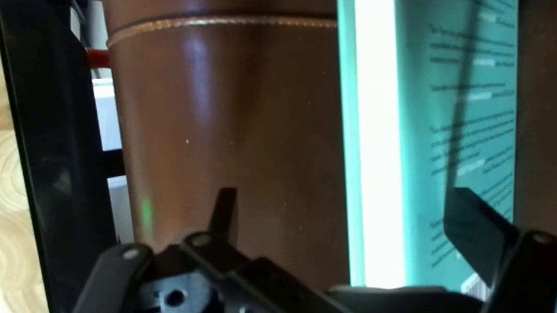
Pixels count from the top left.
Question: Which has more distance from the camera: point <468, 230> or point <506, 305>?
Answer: Point <468, 230> is deeper.

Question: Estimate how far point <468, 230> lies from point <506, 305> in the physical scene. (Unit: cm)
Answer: It's about 6.6 centimetres.

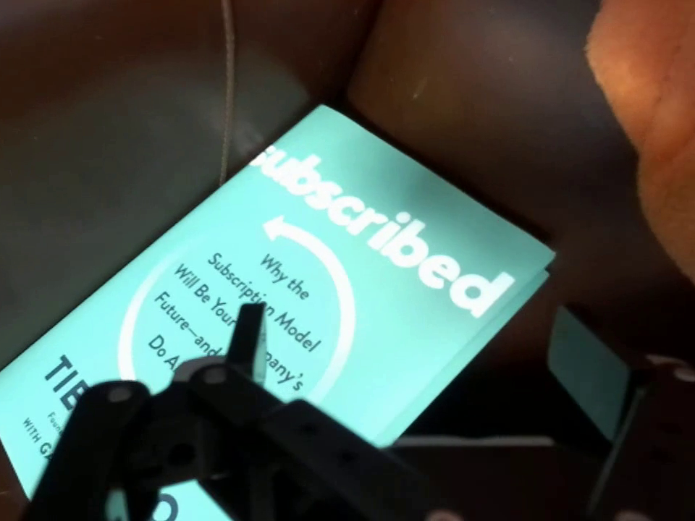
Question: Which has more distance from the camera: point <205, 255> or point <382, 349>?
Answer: Point <205, 255> is deeper.

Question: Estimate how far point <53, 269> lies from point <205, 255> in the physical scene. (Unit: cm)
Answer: It's about 6.9 centimetres.

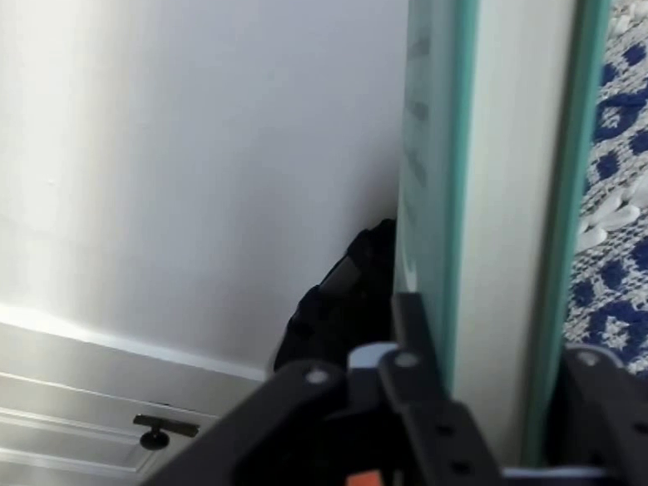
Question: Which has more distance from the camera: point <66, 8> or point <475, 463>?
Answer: Point <66, 8> is deeper.

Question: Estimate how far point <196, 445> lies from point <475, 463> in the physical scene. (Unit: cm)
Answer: It's about 4.4 centimetres.

